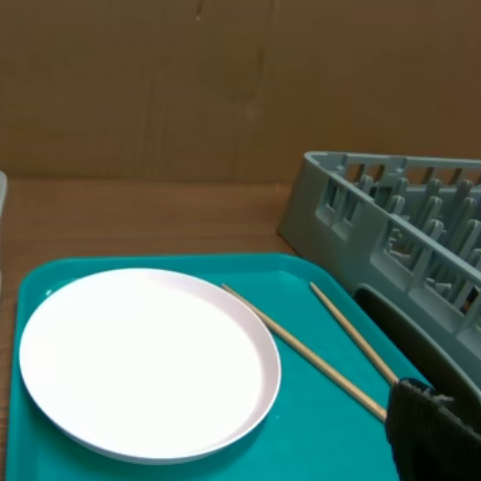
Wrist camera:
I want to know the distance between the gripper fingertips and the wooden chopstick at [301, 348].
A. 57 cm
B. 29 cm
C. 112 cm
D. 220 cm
B.
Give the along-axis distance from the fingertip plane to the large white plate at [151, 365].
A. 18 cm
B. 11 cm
A.
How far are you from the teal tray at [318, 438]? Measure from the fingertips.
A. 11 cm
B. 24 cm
B.
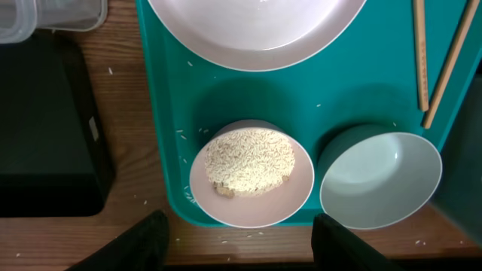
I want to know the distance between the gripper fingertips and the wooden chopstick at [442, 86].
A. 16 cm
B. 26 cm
B.
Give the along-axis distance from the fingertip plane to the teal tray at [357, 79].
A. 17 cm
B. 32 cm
A.
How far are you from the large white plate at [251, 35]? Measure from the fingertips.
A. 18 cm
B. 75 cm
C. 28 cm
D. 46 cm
A.
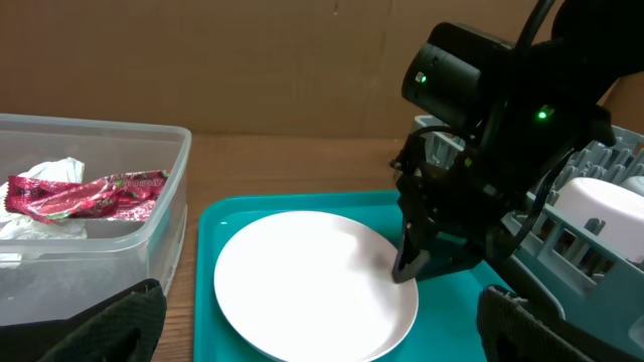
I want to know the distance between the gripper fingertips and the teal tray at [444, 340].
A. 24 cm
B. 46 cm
A.
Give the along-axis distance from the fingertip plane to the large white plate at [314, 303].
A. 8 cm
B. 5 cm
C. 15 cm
C.
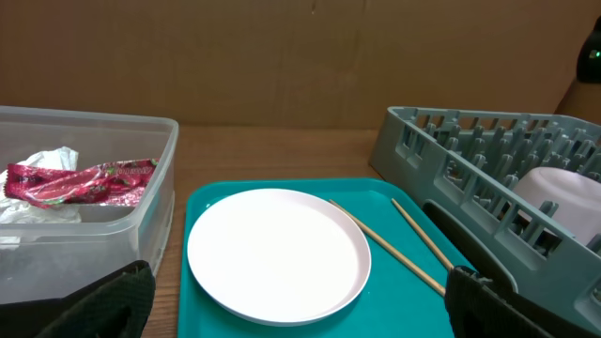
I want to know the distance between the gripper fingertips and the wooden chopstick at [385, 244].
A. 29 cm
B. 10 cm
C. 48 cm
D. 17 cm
A.
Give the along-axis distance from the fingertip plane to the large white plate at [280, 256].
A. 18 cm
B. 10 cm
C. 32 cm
A.
